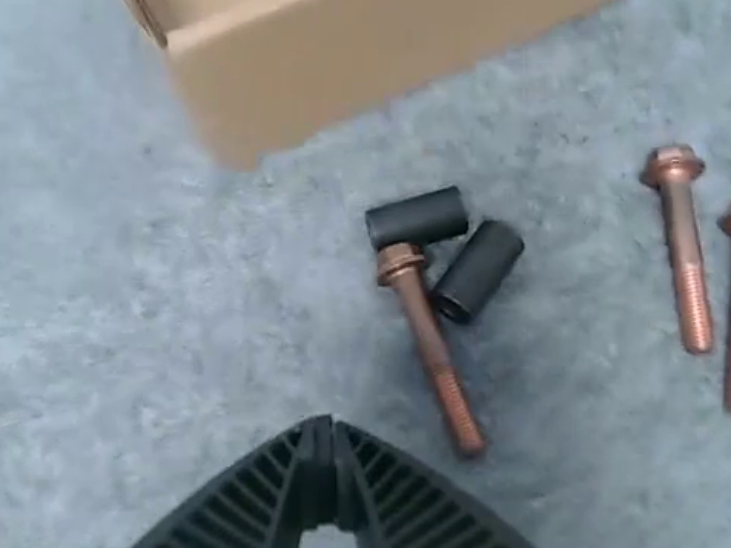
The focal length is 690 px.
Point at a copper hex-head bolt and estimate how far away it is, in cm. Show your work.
Location: (673, 166)
Edges: (671, 146), (681, 341)
Apparent span = sqrt((681 - 671)^2 + (341 - 146)^2) = 195 px
Physical span ≈ 7.0 cm
Depth = focal length * physical span / apparent span = 690 * 7.0 / 195 = 24.8 cm
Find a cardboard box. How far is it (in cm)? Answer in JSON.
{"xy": [283, 43], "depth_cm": 22.8}
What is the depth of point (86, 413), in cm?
24.0
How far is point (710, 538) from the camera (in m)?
0.216
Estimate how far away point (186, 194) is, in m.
0.271
